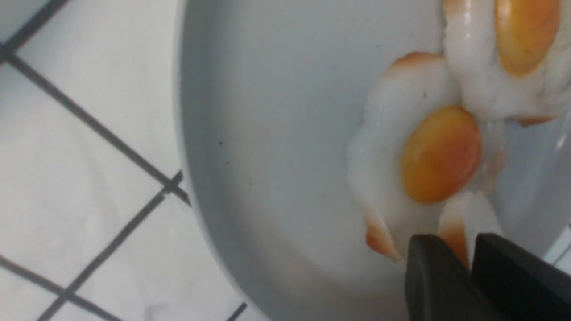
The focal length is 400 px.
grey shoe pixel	not found
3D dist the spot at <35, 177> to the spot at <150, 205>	2.8 cm
